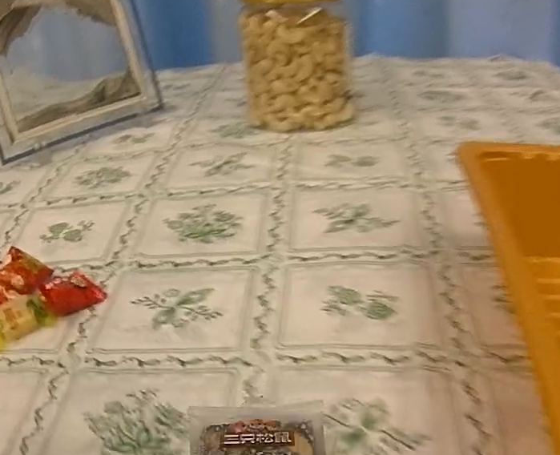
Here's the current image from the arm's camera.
Guess how far point (175, 324) is from the lens. Answer in inches. Return JSON.
=> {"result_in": 12.4}
closer one? point (255, 239) / point (540, 413)
Return JSON.
=> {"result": "point (540, 413)"}
Point (344, 133) is how far from point (535, 424)? Answer in inches. Return JSON.
=> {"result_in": 13.1}
